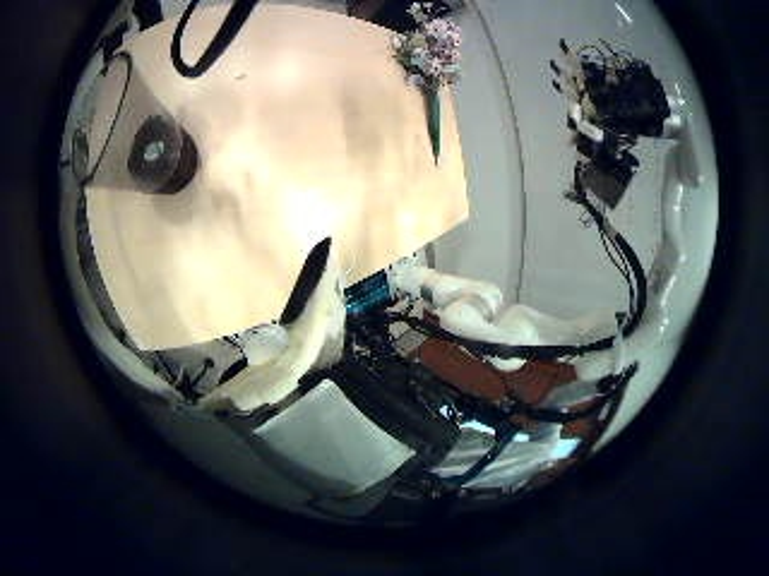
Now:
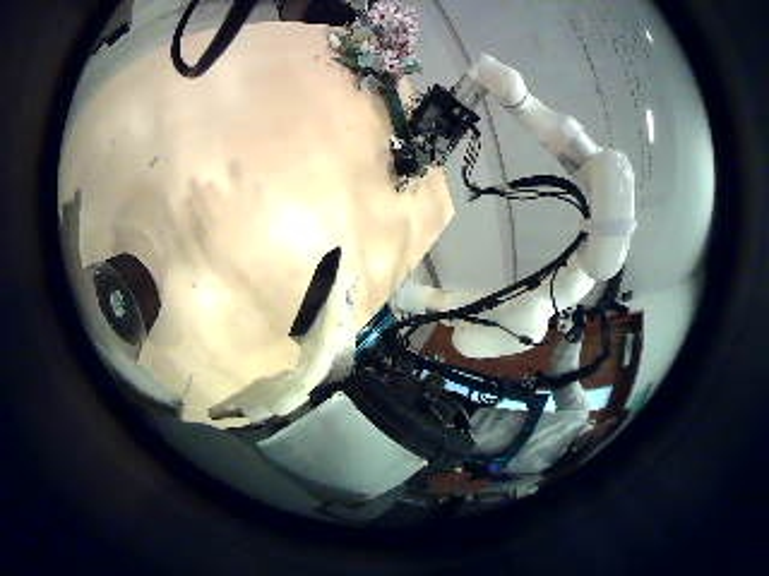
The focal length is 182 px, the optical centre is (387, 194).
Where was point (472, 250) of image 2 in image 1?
[478, 271]
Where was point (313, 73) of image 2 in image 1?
[372, 64]
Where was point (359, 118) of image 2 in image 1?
[401, 105]
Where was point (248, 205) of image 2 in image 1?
[302, 134]
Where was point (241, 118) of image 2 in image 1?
[315, 75]
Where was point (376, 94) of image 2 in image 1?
[419, 92]
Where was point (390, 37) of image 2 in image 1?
[439, 47]
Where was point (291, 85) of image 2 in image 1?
[356, 65]
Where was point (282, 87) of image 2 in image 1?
[349, 65]
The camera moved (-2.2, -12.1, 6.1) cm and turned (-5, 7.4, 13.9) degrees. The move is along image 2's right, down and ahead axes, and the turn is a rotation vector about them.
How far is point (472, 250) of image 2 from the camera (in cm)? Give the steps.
In image 1: (478, 271)
Lens distortion: too large to triangulate
Estimated depth ≈ 127.8 cm
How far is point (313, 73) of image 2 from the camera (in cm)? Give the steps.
In image 1: (372, 64)
Lens distortion: too large to triangulate
Estimated depth ≈ 34.6 cm
